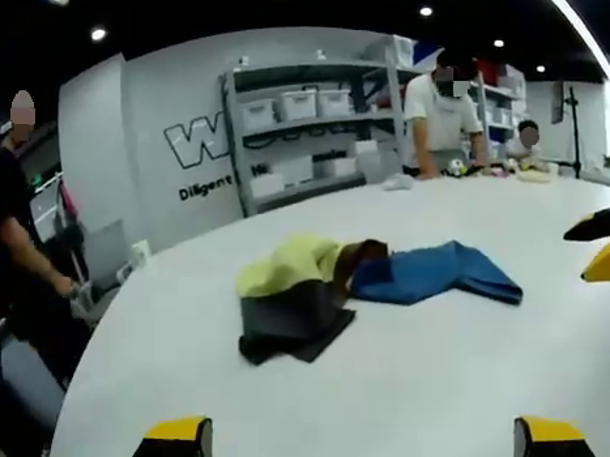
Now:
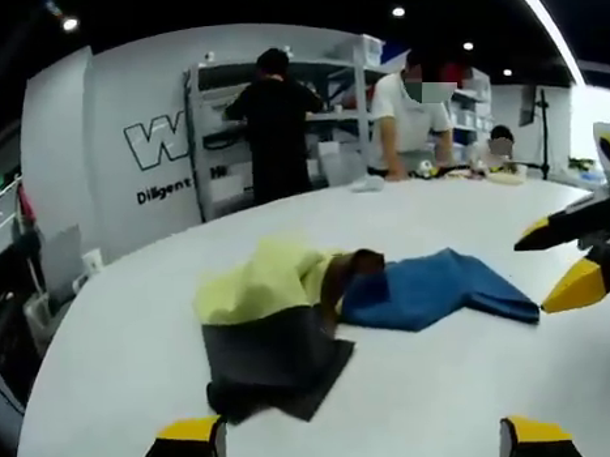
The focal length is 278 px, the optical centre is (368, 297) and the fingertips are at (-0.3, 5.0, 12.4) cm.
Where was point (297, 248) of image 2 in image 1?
[315, 237]
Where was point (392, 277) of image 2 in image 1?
[396, 263]
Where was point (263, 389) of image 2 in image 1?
[283, 339]
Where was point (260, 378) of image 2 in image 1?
[282, 331]
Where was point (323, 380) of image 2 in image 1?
[326, 335]
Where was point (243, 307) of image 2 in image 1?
[272, 282]
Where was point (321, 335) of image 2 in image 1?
[332, 305]
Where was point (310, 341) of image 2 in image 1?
[319, 307]
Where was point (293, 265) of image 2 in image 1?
[310, 250]
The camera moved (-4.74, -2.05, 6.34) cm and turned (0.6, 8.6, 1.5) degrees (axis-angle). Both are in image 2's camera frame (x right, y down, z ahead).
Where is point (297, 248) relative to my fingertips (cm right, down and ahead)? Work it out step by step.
Match in image 1: (315, 237)
Lens distortion: small
Corrected for the turn = (315, 237) rotated by (-0.6, -8.6, -1.5) degrees = (269, 240)
Shift in x = 269 - 297 = -28 px
Pixels from centre = 269 - 368 = -99 px
Depth = (focal length * move right - pixels from centre * move ahead) / shift = (278 * (-4.74) - (-99) * 6.34) / (-28) = (-1317.72 - (-627.66)) / (-28) = -690.06 / (-28) = 24.6 cm
Right of the camera: about -6.6 cm
Down from the camera: about -4.5 cm
Offset = (right, down, depth) - fingertips = (-6.6, -4.5, 24.6) - (-0.3, 5.0, 12.4) = (-6.3, -9.5, 12.2) cm
Is that point where the fingertips would close? no
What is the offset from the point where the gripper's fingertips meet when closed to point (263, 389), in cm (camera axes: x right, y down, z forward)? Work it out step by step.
Match in image 1: (283, 339)
Lens distortion: too large to triangulate
Depth: about 18.9 cm
Right of the camera: about -7.9 cm
Down from the camera: about 6.9 cm
Offset = (right, down, depth) - fingertips = (-7.9, 6.9, 18.9) - (-0.3, 5.0, 12.4) = (-7.6, 1.9, 6.5) cm
Is that point where the fingertips would close? no
